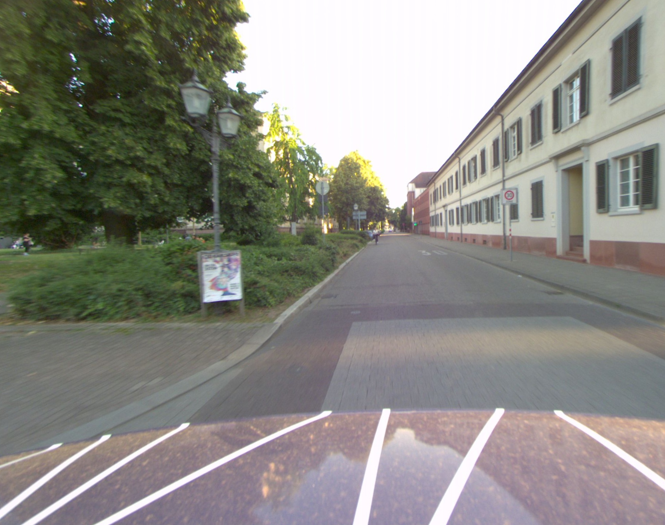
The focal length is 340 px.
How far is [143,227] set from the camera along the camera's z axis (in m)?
15.1

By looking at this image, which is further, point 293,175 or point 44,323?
point 293,175

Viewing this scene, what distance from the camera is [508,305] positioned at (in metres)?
6.77

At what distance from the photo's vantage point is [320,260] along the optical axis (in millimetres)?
11962

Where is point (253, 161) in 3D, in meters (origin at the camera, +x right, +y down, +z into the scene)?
(-2.77, -3.79, 12.92)

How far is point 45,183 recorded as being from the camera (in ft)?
35.0

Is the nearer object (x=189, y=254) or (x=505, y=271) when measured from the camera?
(x=189, y=254)

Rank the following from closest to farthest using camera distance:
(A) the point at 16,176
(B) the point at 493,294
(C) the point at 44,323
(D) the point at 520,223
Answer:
(C) the point at 44,323, (B) the point at 493,294, (A) the point at 16,176, (D) the point at 520,223

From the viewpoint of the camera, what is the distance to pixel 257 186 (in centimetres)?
1450

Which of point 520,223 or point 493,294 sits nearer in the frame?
point 493,294

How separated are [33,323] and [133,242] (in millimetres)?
8630

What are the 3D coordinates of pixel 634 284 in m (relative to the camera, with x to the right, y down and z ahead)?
(7.30, 0.55, 7.03)

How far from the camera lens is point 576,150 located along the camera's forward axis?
33.5ft

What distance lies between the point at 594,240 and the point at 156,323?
39.9ft

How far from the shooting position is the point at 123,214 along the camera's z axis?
1166 cm

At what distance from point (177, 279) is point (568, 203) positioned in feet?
43.4

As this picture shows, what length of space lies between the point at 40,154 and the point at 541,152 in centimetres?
1729

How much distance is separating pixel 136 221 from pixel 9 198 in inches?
160

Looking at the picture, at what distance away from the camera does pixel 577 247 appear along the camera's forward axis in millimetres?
11611

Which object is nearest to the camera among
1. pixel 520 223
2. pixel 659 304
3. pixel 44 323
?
pixel 659 304

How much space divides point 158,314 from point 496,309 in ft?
21.5

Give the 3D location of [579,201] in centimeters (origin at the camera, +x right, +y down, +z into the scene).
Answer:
(954, -232, 1141)

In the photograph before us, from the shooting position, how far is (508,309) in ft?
21.2
